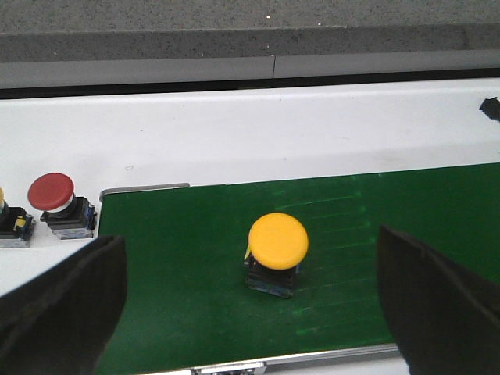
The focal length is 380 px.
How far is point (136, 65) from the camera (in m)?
0.468
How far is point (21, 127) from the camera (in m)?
0.466
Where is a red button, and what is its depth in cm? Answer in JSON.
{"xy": [52, 189], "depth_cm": 33.7}
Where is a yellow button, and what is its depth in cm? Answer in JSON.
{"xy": [278, 241], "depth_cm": 25.8}
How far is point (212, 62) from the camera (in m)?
0.476
